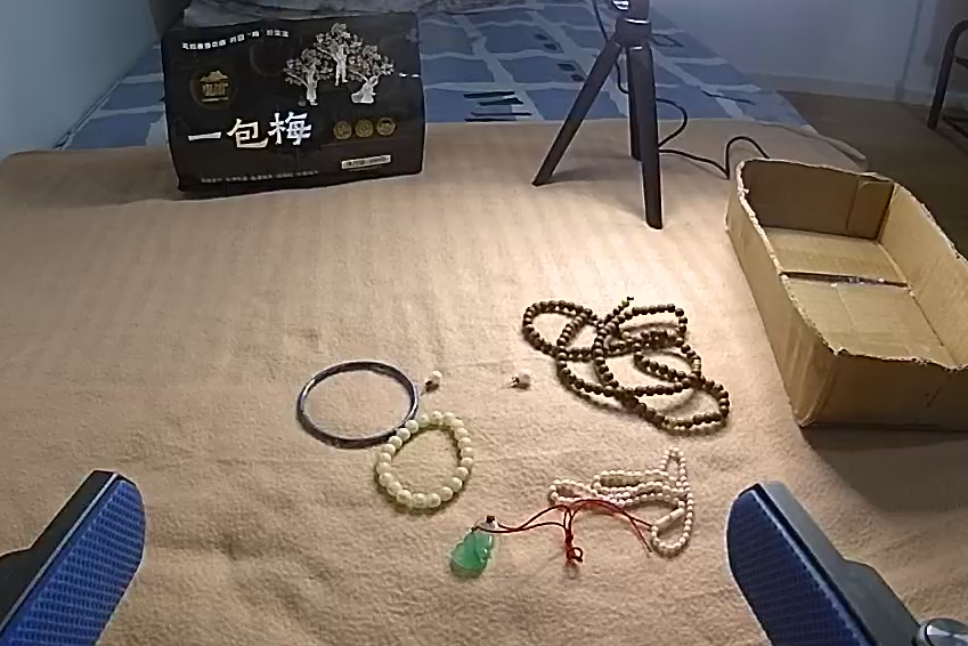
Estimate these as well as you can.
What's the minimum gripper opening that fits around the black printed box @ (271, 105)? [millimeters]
~152 mm.
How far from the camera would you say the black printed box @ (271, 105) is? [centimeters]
~60.4 cm.
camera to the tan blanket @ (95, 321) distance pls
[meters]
~0.472 m.
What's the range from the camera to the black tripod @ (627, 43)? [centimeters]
~56.5 cm.
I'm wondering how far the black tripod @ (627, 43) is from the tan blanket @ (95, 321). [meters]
~0.484 m.
